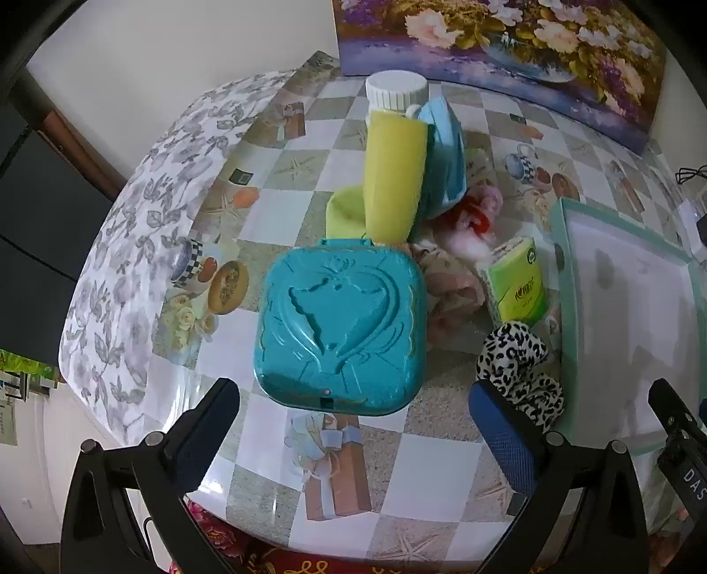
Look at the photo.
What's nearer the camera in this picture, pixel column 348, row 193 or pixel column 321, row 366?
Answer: pixel column 321, row 366
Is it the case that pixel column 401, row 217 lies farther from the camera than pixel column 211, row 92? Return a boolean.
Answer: false
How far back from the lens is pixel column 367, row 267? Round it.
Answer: 13 cm
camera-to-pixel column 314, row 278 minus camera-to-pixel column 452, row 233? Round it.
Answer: -5 cm
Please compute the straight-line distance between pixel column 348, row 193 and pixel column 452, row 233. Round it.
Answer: 11 cm
